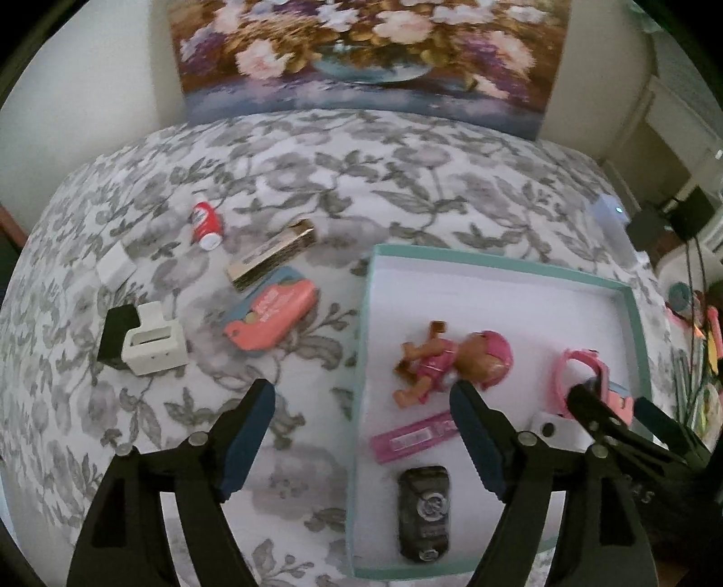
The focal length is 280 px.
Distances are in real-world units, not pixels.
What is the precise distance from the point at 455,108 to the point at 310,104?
0.222 meters

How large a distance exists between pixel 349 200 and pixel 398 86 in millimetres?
234

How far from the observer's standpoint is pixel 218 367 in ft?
0.625

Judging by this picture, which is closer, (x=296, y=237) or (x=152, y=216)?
(x=296, y=237)

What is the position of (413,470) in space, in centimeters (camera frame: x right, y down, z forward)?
(3.3, 10.1, 15.2)

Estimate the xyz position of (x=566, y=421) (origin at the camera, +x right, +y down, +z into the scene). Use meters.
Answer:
(0.134, 0.073, 0.133)

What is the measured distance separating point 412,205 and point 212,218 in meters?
0.195

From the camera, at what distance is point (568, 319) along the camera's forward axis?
0.689 ft

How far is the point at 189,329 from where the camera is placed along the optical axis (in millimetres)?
202

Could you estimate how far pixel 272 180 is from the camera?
0.268 metres

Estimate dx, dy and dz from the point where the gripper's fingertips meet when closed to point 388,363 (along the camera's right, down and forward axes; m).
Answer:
(0.020, 0.003, 0.063)

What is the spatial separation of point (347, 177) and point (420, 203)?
0.081 metres

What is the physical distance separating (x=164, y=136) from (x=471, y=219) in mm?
529

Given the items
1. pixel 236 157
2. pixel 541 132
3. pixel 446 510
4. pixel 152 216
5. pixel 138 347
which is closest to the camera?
pixel 446 510

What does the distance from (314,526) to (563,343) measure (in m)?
0.252

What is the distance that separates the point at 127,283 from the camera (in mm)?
218

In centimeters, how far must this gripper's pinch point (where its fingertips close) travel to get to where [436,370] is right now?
6.1

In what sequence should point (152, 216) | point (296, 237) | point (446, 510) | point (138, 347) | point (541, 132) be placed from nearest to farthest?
1. point (446, 510)
2. point (138, 347)
3. point (296, 237)
4. point (152, 216)
5. point (541, 132)

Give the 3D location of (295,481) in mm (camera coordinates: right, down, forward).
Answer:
(-44, 118, 161)

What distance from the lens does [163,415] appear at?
0.172m

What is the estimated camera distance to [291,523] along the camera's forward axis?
0.147m

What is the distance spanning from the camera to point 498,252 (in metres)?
0.240

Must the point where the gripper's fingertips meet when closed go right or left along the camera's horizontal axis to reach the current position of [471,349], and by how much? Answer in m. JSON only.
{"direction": "right", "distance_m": 0.070}

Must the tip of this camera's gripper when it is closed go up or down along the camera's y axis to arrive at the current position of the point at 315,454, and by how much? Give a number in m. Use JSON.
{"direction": "down", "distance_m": 0.064}

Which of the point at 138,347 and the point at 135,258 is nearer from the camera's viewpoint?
the point at 138,347

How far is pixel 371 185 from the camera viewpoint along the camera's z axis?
0.870ft

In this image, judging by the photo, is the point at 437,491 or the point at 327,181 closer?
the point at 437,491
